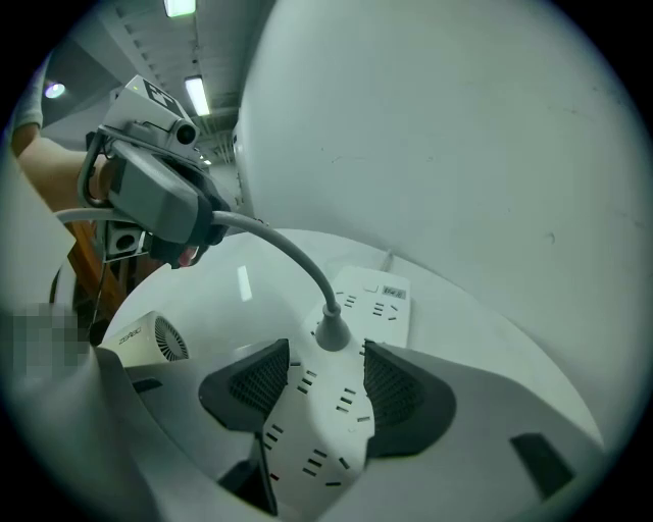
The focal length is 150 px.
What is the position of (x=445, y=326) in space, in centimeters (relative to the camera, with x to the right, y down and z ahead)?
(14.5, 8.0, 15.3)

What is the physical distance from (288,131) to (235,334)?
2.486ft

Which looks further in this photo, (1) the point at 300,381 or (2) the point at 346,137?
(2) the point at 346,137

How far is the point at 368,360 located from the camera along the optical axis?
9.3 cm

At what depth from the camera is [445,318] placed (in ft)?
0.533

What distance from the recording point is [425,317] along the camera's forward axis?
169 millimetres

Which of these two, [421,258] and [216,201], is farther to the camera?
[421,258]

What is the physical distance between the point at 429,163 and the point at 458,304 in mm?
213

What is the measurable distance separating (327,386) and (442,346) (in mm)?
132

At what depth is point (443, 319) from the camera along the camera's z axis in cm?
16.1

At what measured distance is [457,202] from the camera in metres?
0.172

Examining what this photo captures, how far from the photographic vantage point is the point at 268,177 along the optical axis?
3.345 ft

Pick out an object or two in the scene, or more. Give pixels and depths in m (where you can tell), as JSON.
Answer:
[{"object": "grey plug", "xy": [333, 331], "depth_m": 0.112}, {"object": "grey cord", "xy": [287, 246]}]

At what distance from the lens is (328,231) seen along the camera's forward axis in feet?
1.704

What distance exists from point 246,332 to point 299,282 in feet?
0.347

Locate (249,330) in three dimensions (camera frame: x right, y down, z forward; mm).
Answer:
(-93, 83, 163)

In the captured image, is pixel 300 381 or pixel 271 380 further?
pixel 300 381

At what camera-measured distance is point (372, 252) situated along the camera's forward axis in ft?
1.016
